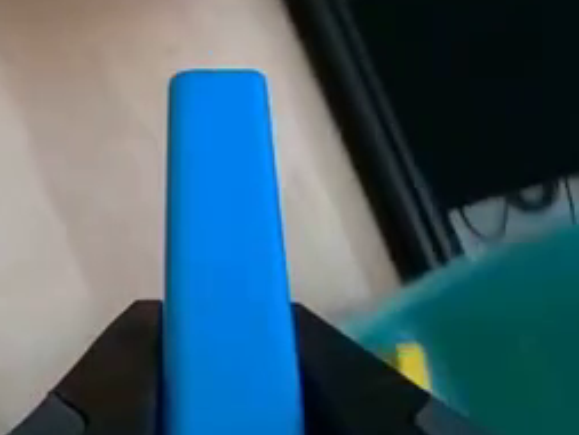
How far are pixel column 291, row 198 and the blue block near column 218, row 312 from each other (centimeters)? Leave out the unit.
26
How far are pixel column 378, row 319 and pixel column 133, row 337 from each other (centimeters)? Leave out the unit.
17
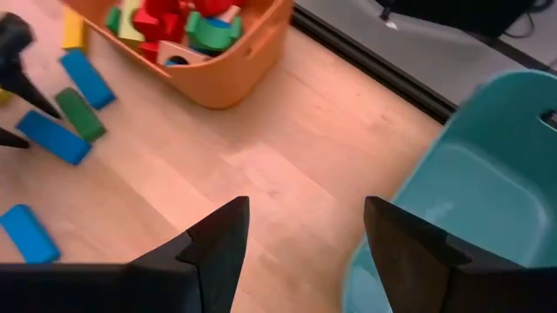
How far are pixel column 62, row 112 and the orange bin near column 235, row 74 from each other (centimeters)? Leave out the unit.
25
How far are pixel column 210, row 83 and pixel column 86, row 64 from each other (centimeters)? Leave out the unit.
21
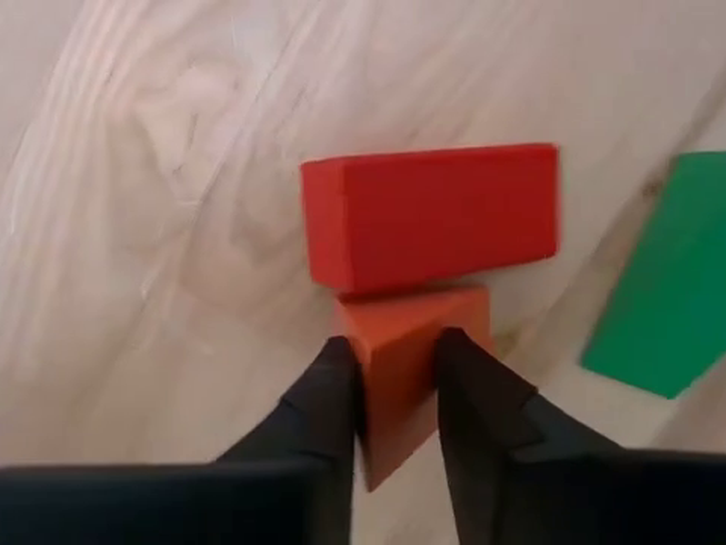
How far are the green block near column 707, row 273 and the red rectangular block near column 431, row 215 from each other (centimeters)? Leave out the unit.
6
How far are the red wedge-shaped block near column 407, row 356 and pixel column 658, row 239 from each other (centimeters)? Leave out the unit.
7
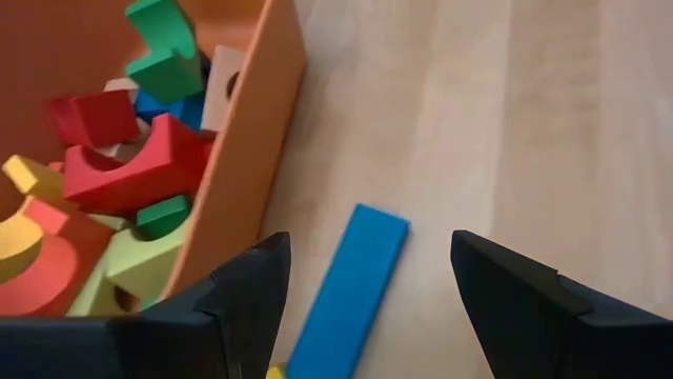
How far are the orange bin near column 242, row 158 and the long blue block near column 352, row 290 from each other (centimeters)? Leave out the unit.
8
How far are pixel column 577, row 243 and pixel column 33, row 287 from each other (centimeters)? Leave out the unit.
26
